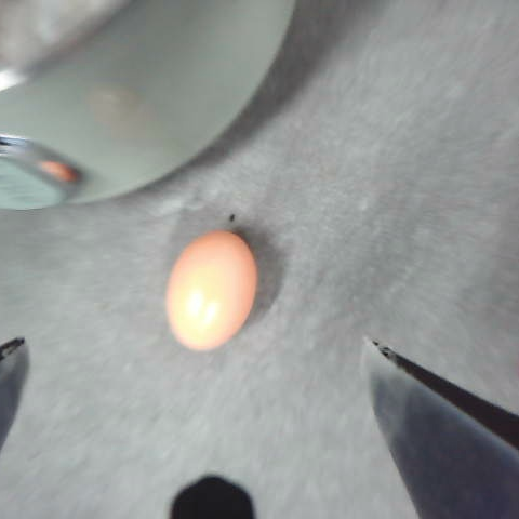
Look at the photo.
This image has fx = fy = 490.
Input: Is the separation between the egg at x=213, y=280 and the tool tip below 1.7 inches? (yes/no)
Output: no
